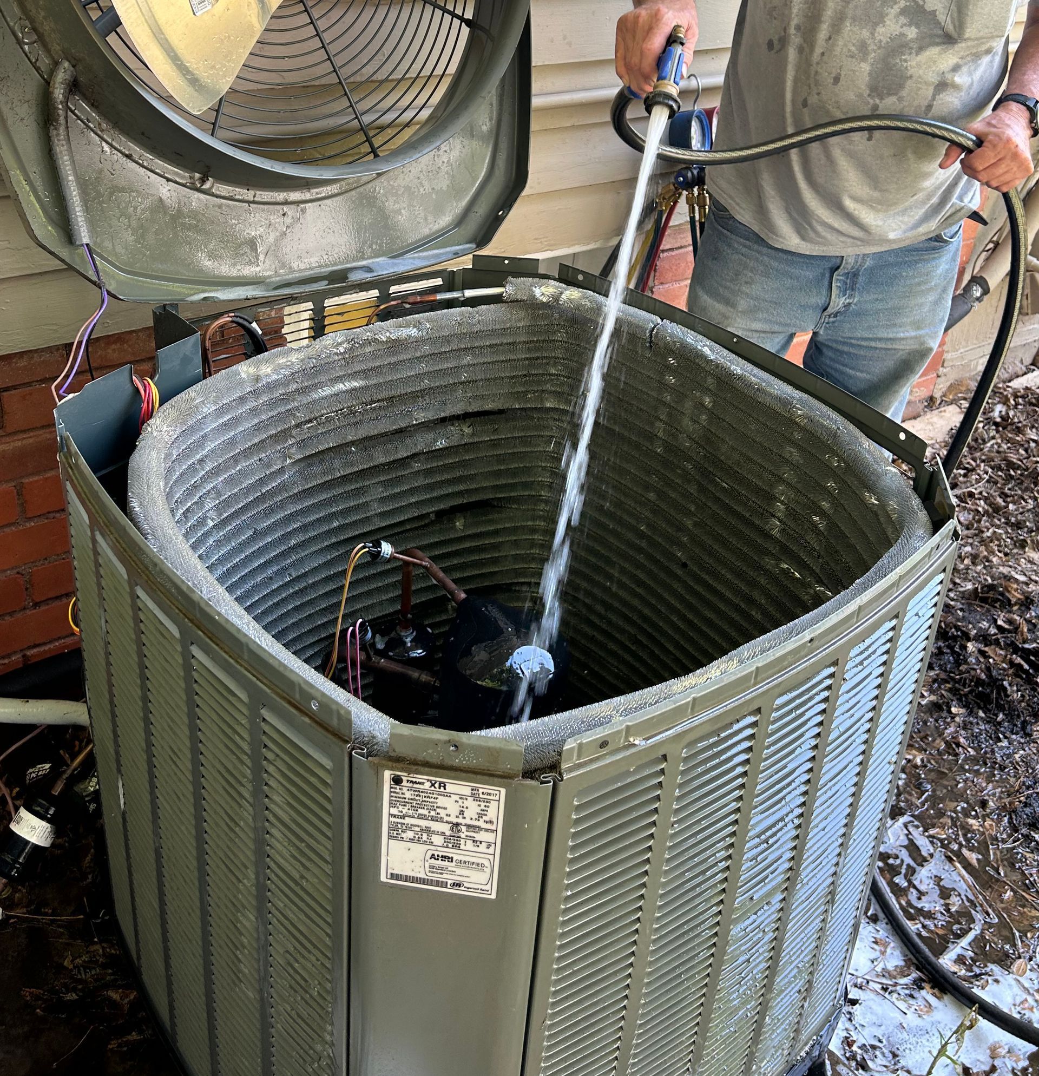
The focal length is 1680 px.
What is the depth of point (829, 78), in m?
2.377
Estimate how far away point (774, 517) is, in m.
2.150
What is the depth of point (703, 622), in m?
2.293
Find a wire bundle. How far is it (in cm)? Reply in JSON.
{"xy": [81, 338], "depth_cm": 207.3}
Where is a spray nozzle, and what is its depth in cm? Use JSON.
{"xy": [669, 74], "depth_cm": 217.3}
